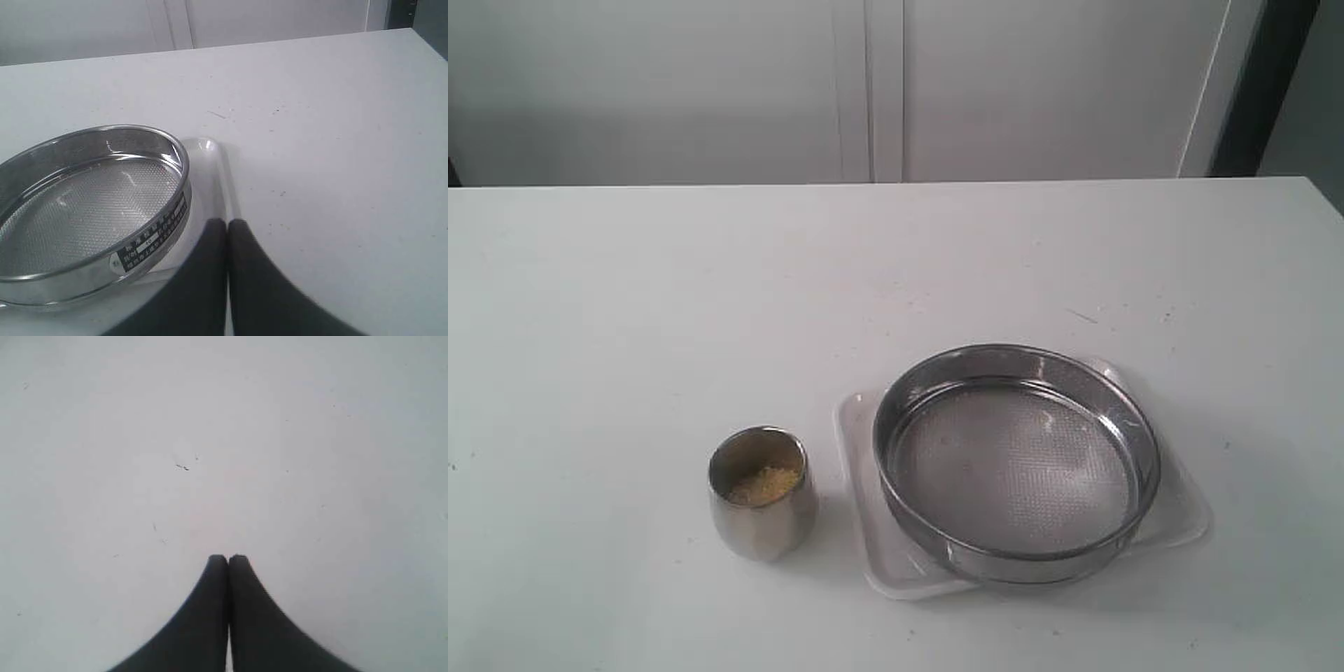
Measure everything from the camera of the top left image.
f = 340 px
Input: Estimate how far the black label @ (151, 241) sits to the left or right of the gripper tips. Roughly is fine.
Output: left by 0.06 meters
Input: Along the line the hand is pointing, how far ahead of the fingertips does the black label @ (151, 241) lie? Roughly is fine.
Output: 0.13 meters
